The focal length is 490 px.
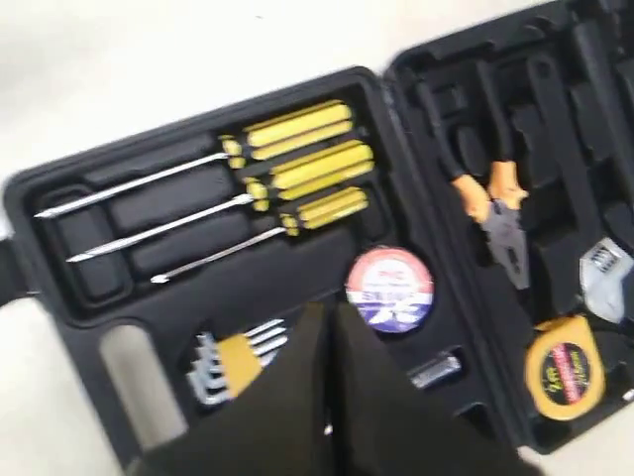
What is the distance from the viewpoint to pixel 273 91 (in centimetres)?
28.3

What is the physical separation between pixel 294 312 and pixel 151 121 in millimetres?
139

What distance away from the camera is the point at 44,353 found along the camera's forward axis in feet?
0.874

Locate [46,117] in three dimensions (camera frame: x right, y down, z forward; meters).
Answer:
(-0.147, -0.055, 0.269)

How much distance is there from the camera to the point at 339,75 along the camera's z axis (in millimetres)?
294

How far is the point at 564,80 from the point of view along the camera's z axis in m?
0.348

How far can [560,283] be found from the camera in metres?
0.334

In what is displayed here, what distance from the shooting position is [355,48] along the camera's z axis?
1.048ft

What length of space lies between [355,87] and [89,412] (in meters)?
0.241

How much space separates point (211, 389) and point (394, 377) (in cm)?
21.1

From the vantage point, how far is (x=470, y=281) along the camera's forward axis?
12.16 inches

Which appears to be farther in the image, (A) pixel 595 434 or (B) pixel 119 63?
(A) pixel 595 434

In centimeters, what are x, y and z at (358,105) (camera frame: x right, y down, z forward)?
(2.6, -7.1, 30.7)

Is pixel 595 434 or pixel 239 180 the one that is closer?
pixel 239 180

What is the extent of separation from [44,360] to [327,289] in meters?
0.160

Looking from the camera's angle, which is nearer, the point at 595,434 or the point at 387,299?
the point at 387,299

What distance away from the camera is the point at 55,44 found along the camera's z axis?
271 millimetres

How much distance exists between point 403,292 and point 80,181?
192 millimetres

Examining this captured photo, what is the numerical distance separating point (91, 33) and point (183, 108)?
0.206 ft

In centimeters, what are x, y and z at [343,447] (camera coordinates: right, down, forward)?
(0.5, 3.9, 8.4)

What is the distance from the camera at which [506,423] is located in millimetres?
318
